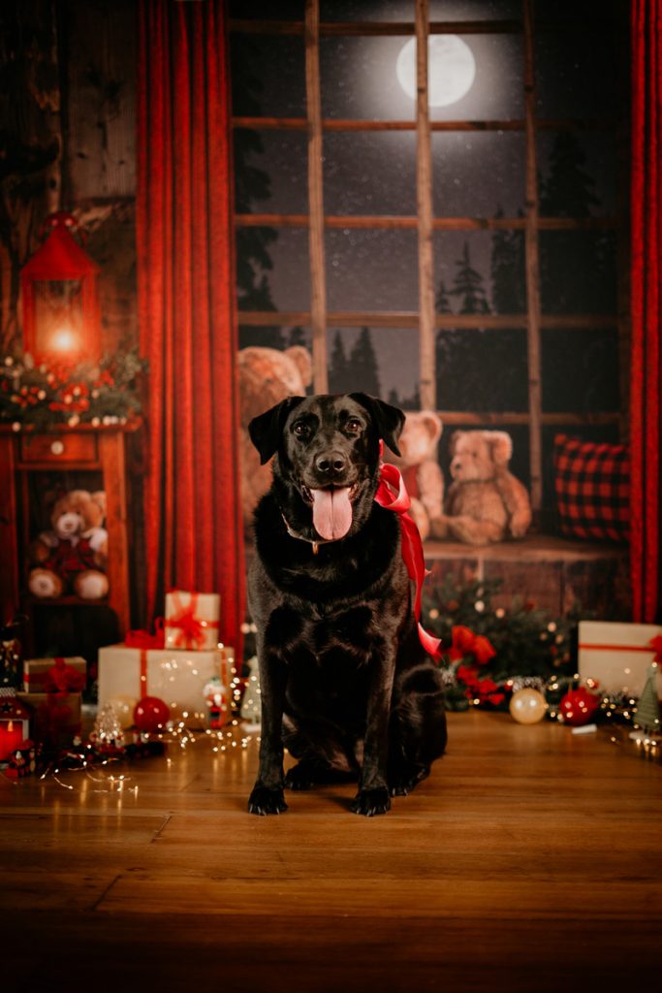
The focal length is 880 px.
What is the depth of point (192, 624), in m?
3.63
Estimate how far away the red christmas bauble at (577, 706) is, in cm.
335.2
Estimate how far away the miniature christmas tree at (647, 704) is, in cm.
317.6
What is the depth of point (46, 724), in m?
3.01
